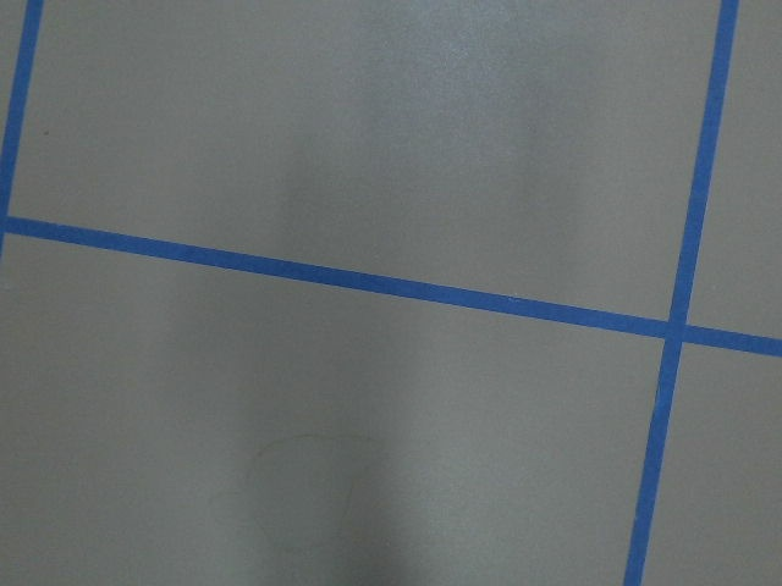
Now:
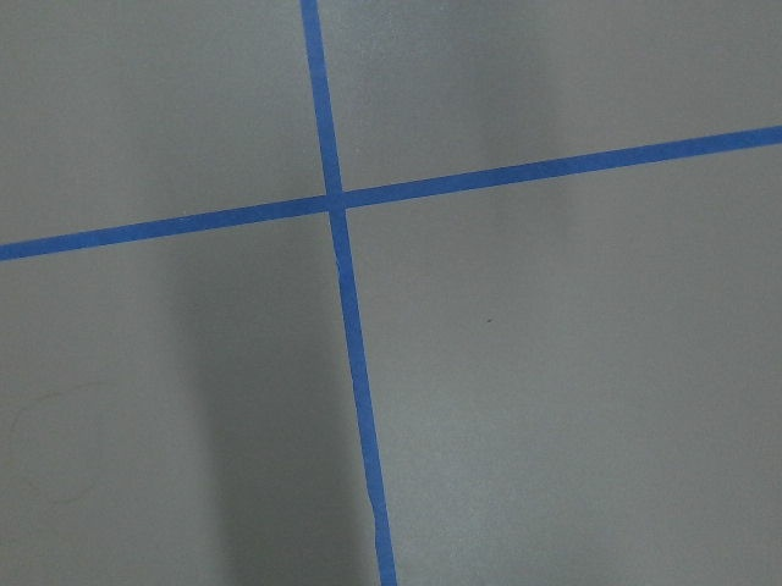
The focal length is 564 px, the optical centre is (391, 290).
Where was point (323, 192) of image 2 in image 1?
[665, 318]
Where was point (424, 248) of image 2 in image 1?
[750, 407]
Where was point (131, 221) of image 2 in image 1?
[456, 284]
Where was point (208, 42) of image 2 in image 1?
[596, 130]
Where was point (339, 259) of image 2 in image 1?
[660, 390]
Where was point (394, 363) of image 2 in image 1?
[683, 512]
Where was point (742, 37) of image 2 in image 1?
out of view
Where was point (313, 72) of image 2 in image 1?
[694, 196]
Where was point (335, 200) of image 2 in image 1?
[675, 330]
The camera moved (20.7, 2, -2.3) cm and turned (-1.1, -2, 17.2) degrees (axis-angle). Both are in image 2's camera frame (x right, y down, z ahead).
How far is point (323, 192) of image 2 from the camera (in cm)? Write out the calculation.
Match in image 1: (665, 318)
Lens distortion: small
Corrected for the turn = (665, 318) rotated by (1.1, 2, -17.2) degrees = (684, 221)
Disparity in x = 684 - 323 = 361 px
Pixels from centre = 684 - 391 = 293 px
Depth = (focal length * move right - pixels from centre * move ahead) / disparity = (564 * 20.7 - 293 * (-2.3)) / 361 = (11674.8 - (-673.9)) / 361 = 12348.7 / 361 = 34.2 cm
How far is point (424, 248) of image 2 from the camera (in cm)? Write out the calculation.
Match in image 1: (750, 407)
Lens distortion: small
Corrected for the turn = (750, 407) rotated by (1.1, 2, -17.2) degrees = (795, 282)
Disparity in x = 795 - 424 = 371 px
Pixels from centre = 795 - 391 = 404 px
Depth = (focal length * move right - pixels from centre * move ahead) / disparity = (564 * 20.7 - 404 * (-2.3)) / 371 = (11674.8 - (-929.2)) / 371 = 12604 / 371 = 34.0 cm
